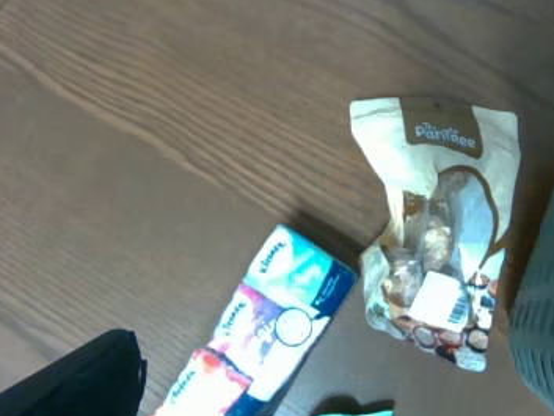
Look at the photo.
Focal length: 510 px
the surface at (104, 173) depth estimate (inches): 19.1
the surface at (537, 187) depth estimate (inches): 16.9
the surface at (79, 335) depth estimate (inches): 18.1
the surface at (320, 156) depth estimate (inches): 18.2
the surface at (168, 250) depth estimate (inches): 18.2
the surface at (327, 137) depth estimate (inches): 18.3
